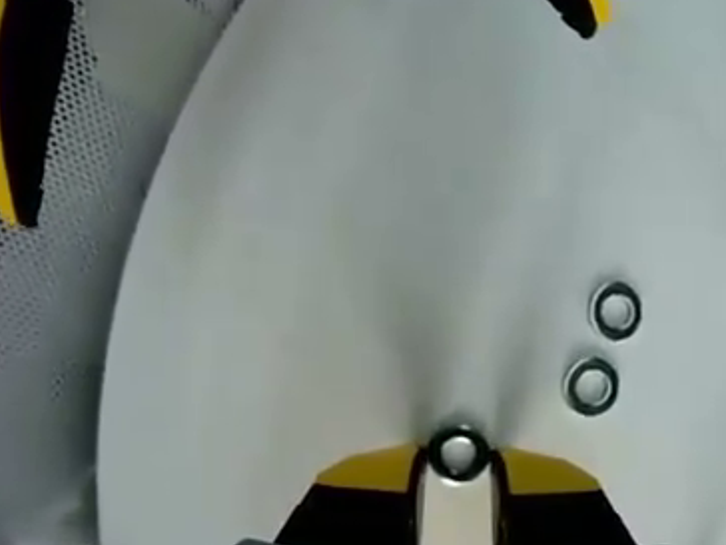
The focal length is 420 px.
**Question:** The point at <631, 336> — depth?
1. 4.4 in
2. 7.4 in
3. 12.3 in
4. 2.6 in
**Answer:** 1

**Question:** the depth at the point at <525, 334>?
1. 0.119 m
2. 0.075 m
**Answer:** 1

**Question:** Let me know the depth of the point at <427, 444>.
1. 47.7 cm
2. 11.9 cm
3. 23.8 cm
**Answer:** 2

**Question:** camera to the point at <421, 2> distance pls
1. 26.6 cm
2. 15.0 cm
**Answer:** 2

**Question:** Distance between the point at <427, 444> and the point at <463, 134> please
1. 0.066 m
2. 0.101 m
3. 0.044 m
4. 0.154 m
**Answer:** 2

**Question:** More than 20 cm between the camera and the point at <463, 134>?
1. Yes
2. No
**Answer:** 2

